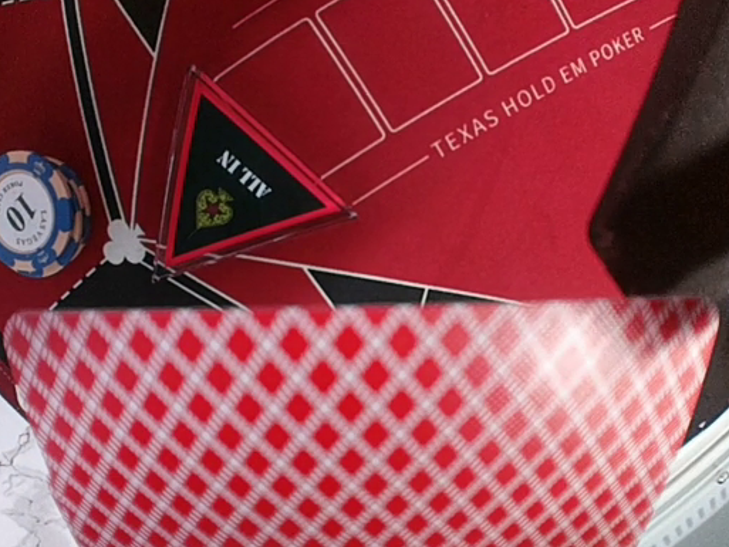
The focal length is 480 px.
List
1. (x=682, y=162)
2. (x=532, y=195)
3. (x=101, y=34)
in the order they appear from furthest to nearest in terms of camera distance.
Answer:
(x=532, y=195), (x=101, y=34), (x=682, y=162)

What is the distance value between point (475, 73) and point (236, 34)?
0.076 metres

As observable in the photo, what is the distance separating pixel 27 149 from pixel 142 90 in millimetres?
48

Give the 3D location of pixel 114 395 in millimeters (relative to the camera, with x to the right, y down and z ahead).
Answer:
(-21, 10, 36)

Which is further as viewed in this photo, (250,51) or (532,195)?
(532,195)

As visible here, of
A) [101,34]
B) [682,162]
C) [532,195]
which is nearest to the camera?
[682,162]

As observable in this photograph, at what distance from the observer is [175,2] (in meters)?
0.125

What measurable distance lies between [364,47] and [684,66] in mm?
120

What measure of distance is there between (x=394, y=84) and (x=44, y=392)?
0.132m

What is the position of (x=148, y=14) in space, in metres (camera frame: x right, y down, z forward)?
(-0.067, -0.081, 0.125)

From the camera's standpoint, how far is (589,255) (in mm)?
169

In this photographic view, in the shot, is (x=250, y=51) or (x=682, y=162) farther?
(x=250, y=51)

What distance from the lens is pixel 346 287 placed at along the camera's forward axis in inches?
6.40

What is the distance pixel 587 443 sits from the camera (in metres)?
0.040

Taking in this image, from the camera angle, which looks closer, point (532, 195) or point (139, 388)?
point (139, 388)

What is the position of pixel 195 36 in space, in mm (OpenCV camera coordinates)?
(-52, -73, 129)

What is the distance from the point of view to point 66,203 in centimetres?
12.8

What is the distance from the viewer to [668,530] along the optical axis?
9.89 inches

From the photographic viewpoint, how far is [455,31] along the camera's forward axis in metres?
0.137

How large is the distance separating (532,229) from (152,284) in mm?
134

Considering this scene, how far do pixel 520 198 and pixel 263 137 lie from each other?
8.8 cm

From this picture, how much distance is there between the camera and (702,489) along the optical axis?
0.240 meters

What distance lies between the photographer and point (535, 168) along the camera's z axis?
6.10 inches
